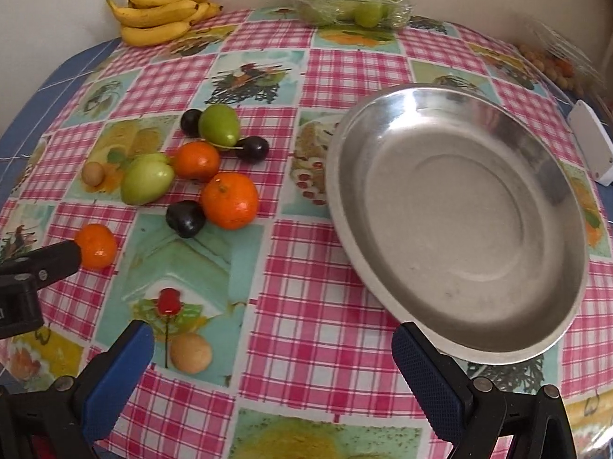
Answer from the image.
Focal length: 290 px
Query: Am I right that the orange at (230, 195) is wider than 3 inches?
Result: no
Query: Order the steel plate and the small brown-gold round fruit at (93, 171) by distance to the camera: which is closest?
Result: Should be the steel plate.
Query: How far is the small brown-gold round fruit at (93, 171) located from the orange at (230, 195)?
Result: About 6.6 inches, straight-line.
